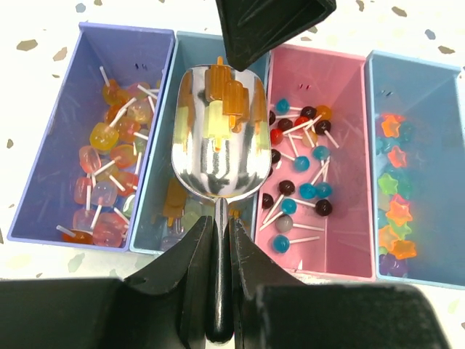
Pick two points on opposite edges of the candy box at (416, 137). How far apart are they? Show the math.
Actual size: about 17.4 cm
Opposite edges: (412, 58), (425, 283)
Apparent size = sqrt((425 - 412)^2 + (283 - 58)^2) = 225 px
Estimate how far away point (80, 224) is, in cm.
22.7
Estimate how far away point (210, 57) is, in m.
0.234
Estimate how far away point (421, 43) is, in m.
0.324
